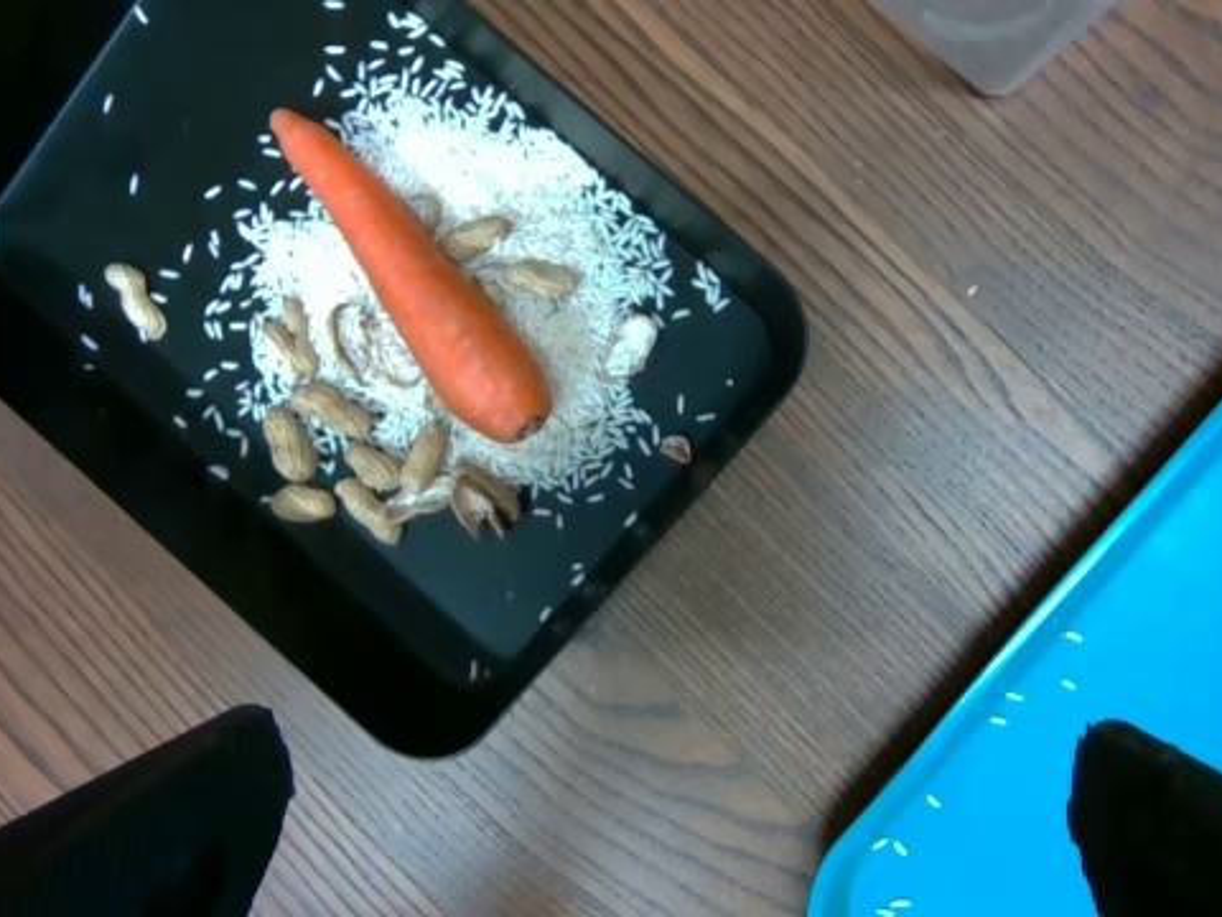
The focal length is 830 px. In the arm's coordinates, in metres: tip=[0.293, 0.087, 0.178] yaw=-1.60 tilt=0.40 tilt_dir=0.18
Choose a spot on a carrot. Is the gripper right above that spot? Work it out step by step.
Carrot: pixel (484, 373)
Where the gripper would land: (727, 530)
Gap right in the picture ≈ -0.069 m
Gap up in the picture ≈ 0.050 m
Picture right, in the arm's axes = (cos(yaw), sin(yaw)) = (cos(-1.60), sin(-1.60)) = (-0.029, -1.000)
Picture up, in the arm's axes = (-sin(yaw), cos(yaw)) = (1.000, -0.029)
Move = gap right * picture right + gap up * picture up = -0.069 * (-0.029, -1.000) + 0.050 * (1.000, -0.029) = (0.052, 0.068) m
Goal = tip + move = (0.293, 0.087) + (0.052, 0.068) = (0.345, 0.155) m
Distance to move = sqrt(0.052^2 + 0.068^2) = 0.086 m
Lined up (within 0.02 m)? 0.086 >= 0.02, so no
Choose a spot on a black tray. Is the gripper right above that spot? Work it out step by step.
Black tray: pixel (3, 212)
Where the gripper would land: (727, 530)
Gap right in the picture ≈ -0.256 m
Gap up in the picture ≈ 0.107 m
Picture right, in the arm's axes = (cos(yaw), sin(yaw)) = (cos(-1.60), sin(-1.60)) = (-0.029, -1.000)
Picture up, in the arm's axes = (-sin(yaw), cos(yaw)) = (1.000, -0.029)
Move = gap right * picture right + gap up * picture up = -0.256 * (-0.029, -1.000) + 0.107 * (1.000, -0.029) = (0.114, 0.253) m
Goal = tip + move = (0.293, 0.087) + (0.114, 0.253) = (0.407, 0.340) m
Distance to move = sqrt(0.114^2 + 0.253^2) = 0.277 m
Lined up (within 0.02 m)? 0.277 >= 0.02, so no
